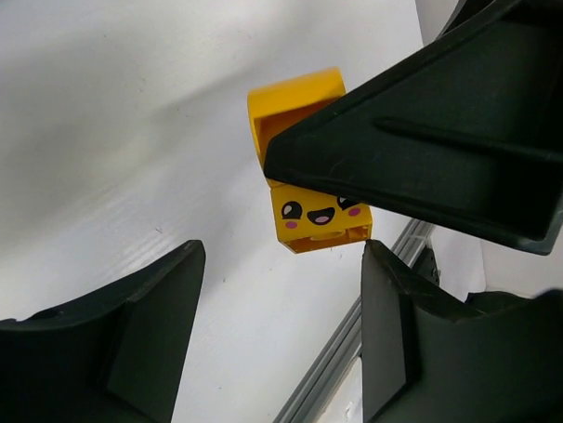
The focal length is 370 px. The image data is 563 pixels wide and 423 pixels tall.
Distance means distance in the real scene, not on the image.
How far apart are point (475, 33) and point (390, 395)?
9.3 cm

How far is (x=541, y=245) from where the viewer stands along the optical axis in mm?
91

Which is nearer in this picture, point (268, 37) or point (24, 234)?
point (24, 234)

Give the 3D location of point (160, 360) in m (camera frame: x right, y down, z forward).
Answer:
(-0.036, 0.044, 0.107)

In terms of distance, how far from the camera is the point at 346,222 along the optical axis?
0.393 feet

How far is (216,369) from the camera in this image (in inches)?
10.03

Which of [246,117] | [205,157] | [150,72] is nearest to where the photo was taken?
[150,72]

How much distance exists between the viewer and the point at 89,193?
0.19 m

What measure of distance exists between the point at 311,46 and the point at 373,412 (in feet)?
0.94

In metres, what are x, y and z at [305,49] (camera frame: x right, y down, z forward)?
(0.020, -0.134, 0.302)

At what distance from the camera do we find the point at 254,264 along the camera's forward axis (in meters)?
0.28

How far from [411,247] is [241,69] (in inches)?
12.66

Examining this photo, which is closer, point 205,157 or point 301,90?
point 301,90

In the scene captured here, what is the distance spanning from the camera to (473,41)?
97mm

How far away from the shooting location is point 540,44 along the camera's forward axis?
0.309 ft

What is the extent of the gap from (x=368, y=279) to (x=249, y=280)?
16.1 cm

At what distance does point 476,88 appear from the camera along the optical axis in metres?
0.10

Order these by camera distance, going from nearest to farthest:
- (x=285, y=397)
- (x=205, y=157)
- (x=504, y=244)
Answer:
(x=504, y=244)
(x=205, y=157)
(x=285, y=397)

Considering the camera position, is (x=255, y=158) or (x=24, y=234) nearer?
(x=24, y=234)

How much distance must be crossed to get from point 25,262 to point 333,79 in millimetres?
160

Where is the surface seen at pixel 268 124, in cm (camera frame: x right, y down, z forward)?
(-0.4, -2.9, 12.0)

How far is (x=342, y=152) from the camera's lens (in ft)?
0.35

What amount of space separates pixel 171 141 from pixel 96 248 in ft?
0.24
